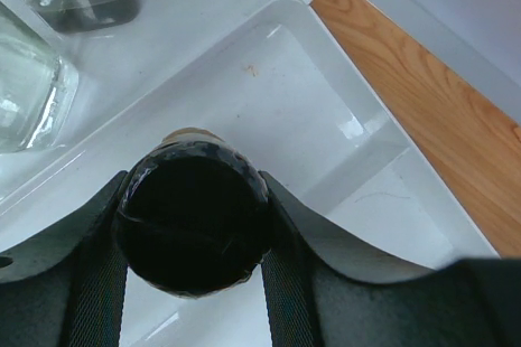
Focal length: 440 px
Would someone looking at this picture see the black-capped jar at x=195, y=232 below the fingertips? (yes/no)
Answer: yes
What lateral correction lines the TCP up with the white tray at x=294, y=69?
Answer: right 5.6 centimetres
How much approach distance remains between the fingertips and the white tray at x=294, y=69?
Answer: about 10.5 centimetres
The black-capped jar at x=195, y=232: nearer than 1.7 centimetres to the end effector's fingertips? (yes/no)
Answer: no
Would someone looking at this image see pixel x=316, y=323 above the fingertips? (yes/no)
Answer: no
